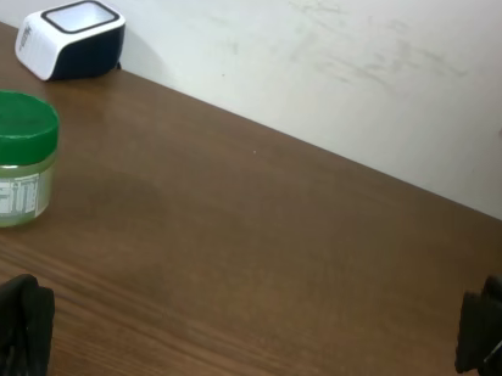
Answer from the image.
Question: If x were measured leftward from the right edge, which of the jar and the image centre would have the higher x, the object or the centre?
Answer: the object

Question: Does the left half of the photo contain more or less of the jar than the right half?
Answer: more

